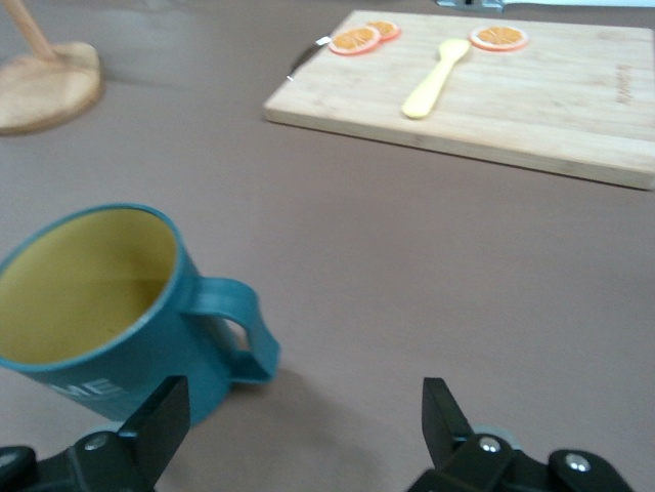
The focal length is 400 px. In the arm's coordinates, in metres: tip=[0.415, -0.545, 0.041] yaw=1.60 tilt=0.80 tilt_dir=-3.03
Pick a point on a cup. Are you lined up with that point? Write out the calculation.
Cup: at (110, 312)
Going straight down, the gripper lands at: (320, 436)
Error right in the image ≈ -0.116 m
Error up in the image ≈ 0.061 m
Image right, in the arm's axes = (cos(yaw), sin(yaw)) = (cos(1.60), sin(1.60)) = (-0.029, 1.000)
Image up, in the arm's axes = (-sin(yaw), cos(yaw)) = (-1.000, -0.029)
Move = error right * image right + error up * image up = -0.116 * (-0.029, 1.000) + 0.061 * (-1.000, -0.029) = (-0.058, -0.118) m
Goal = tip + move = (0.415, -0.545) + (-0.058, -0.118) = (0.357, -0.663) m
Distance to move = sqrt((-0.058)^2 + (-0.118)^2) = 0.131 m
Lined up (within 0.02 m)? 0.131 >= 0.02, so no
